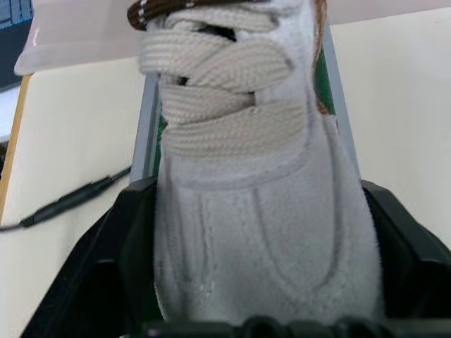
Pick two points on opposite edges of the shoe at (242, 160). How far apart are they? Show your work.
Real size ≈ 4.8 cm
Edges: (159, 169), (344, 150)
Apparent size = √((344 - 159)² + (169 - 150)²) = 186 px
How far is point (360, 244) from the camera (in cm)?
6.4
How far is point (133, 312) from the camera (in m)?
0.064
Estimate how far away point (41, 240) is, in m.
0.181
